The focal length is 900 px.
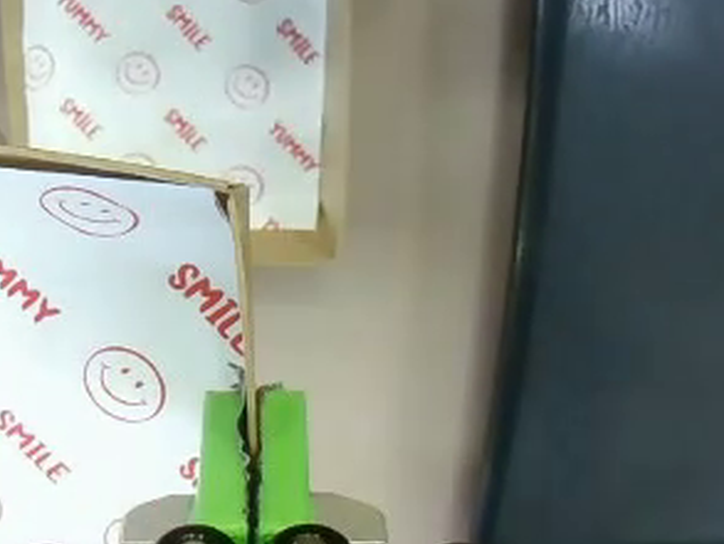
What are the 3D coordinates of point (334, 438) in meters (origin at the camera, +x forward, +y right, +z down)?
(0.437, -0.012, 0.082)

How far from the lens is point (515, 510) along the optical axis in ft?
1.477

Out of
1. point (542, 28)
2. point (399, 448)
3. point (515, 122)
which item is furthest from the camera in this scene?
point (399, 448)

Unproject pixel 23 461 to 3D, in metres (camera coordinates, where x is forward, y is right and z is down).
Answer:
(0.158, -0.063, 0.036)

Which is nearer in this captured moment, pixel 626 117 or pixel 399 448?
pixel 626 117

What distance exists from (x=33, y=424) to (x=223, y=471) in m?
0.045

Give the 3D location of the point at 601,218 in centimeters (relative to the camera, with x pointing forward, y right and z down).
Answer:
(37.7, 10.3, -2.2)

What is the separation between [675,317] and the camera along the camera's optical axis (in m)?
0.400

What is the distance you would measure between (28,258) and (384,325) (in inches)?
10.95

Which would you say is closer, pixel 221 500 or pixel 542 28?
pixel 221 500

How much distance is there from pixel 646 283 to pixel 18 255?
1.027 feet

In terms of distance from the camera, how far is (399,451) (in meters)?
0.440

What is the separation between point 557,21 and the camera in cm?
33.6

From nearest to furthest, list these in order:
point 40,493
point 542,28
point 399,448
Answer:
point 40,493
point 542,28
point 399,448

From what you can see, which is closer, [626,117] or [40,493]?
[40,493]

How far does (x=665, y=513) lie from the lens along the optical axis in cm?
45.5

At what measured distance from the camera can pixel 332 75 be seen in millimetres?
354

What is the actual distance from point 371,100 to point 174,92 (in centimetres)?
8.1

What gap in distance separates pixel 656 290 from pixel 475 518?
15.1 cm

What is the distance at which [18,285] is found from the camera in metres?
0.141

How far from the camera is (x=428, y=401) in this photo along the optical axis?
1.400ft

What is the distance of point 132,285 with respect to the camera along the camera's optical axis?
5.53 inches

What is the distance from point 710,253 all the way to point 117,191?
31.8 centimetres
